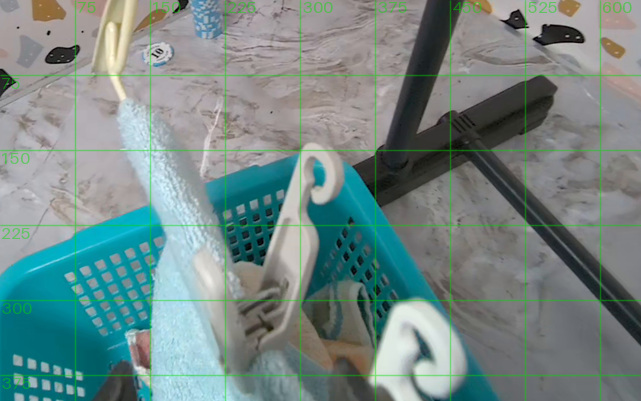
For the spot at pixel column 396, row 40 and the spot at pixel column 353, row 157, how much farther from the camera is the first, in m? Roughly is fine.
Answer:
Estimated 0.09 m.
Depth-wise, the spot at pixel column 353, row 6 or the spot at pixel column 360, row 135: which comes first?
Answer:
The spot at pixel column 360, row 135, it seems.
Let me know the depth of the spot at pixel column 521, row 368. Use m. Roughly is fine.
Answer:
0.38 m or so.
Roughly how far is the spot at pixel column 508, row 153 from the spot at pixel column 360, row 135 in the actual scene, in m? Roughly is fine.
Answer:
Best guess: 0.14 m.
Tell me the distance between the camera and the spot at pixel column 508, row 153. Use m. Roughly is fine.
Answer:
It's roughly 0.47 m from the lens.
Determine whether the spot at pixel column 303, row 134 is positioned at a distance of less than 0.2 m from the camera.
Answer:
No.
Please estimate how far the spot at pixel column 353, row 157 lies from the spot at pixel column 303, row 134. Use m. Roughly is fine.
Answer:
The distance is about 0.06 m.
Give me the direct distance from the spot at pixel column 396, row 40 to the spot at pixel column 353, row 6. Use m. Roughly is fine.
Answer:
My estimate is 0.08 m.
